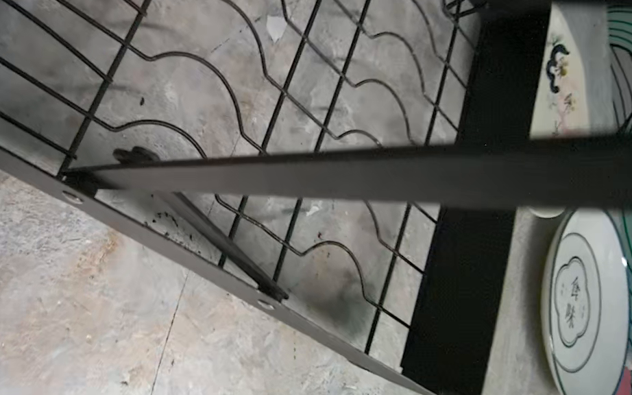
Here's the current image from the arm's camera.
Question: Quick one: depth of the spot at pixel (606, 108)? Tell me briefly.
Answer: Looks like 66.7 centimeters.

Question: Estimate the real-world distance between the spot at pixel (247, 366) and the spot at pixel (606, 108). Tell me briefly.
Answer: About 59.0 centimeters.

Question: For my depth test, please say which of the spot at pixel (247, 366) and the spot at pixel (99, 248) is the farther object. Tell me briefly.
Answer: The farther one is the spot at pixel (247, 366).

